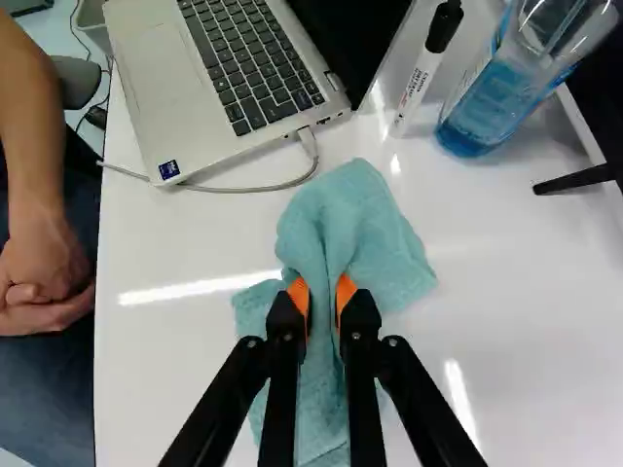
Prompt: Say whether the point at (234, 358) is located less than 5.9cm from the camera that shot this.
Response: no

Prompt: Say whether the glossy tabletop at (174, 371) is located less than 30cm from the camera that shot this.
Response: yes

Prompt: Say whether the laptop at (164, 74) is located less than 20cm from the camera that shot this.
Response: no

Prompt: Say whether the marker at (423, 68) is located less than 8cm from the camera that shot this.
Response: no

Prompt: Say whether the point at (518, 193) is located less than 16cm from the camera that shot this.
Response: no

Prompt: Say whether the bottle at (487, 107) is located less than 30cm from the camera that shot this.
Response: yes

